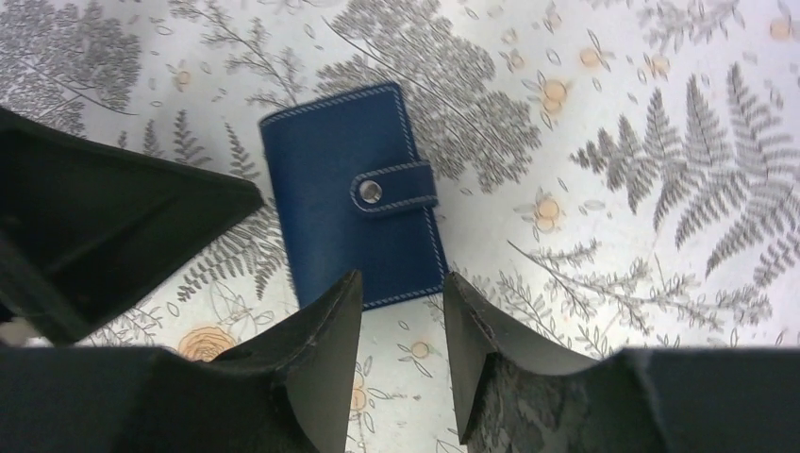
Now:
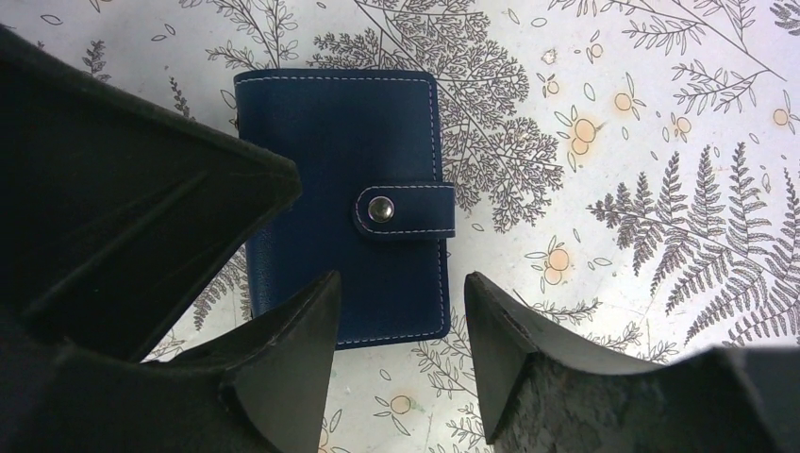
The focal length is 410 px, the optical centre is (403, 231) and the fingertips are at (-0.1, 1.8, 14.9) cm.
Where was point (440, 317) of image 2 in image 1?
[440, 274]
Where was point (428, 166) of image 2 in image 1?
[405, 151]
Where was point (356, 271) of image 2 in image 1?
[363, 243]
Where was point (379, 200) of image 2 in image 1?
[368, 185]
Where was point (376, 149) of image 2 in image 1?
[362, 145]
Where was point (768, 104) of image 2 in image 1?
[761, 20]
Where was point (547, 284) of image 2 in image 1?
[540, 232]
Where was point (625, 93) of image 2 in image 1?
[591, 49]
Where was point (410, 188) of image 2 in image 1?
[392, 171]
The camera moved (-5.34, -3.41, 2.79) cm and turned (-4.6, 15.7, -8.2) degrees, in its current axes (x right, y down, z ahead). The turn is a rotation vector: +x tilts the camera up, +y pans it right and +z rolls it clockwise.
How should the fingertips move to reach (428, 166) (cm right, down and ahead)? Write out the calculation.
Same point in image 1: (405, 151)
Lens distortion: small
Corrected for the turn = (405, 151) rotated by (4.6, -15.7, 8.2) degrees = (304, 106)
Disparity in x = 304 - 428 = -124 px
Pixels from centre = 304 - 403 = -99 px
Depth = (focal length * move right - pixels from centre * move ahead) / disparity = (410 * (-5.34) - (-99) * 2.79) / (-124) = (-2189.4 - (-276.21)) / (-124) = -1913.19 / (-124) = 15.4 cm
Right of the camera = (x - centre x) * depth / focal length = (428 - 403) * 15.4 / 410 = 0.9 cm
Down from the camera = (y - centre y) * depth / focal length = (166 - 231) * 15.4 / 410 = -2.4 cm
From the fingertips = (right, down, depth) - fingertips = (0.9, -2.4, 15.4) - (-0.1, 1.8, 14.9) = (1.0, -4.2, 0.5) cm
Would closing now pinch that exact spot? no
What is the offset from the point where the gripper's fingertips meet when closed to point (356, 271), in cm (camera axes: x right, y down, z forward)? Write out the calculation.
Same point in image 1: (363, 243)
Lens distortion: small
Corrected for the turn = (363, 243) rotated by (4.6, -15.7, 8.2) degrees = (245, 195)
Disparity in x = 245 - 356 = -111 px
Pixels from centre = 245 - 403 = -158 px
Depth = (focal length * move right - pixels from centre * move ahead) / disparity = (410 * (-5.34) - (-158) * 2.79) / (-111) = (-2189.4 - (-440.82)) / (-111) = -1748.58 / (-111) = 15.8 cm
Right of the camera = (x - centre x) * depth / focal length = (356 - 403) * 15.8 / 410 = -1.8 cm
Down from the camera = (y - centre y) * depth / focal length = (271 - 231) * 15.8 / 410 = 1.5 cm
From the fingertips = (right, down, depth) - fingertips = (-1.8, 1.5, 15.8) - (-0.1, 1.8, 14.9) = (-1.7, -0.3, 0.9) cm
Would closing now pinch that exact spot? maybe
